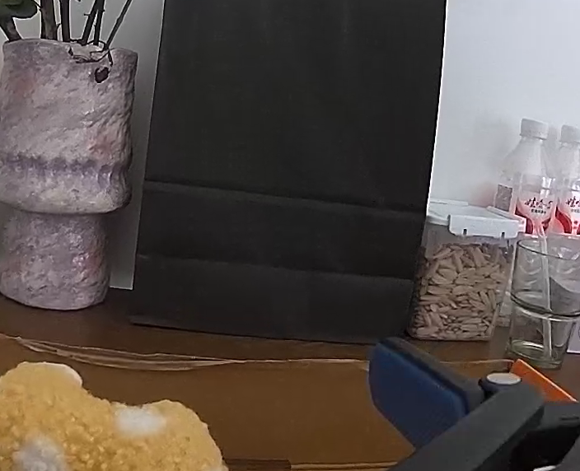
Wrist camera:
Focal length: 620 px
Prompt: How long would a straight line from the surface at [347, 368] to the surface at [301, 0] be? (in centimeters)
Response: 33.1

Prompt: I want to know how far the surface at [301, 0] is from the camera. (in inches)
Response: 20.1

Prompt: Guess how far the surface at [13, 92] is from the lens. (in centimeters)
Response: 47.5

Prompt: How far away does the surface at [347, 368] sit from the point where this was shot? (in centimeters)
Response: 32.9

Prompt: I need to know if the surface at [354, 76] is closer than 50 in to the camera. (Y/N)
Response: Y

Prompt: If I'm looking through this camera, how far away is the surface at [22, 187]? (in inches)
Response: 19.0

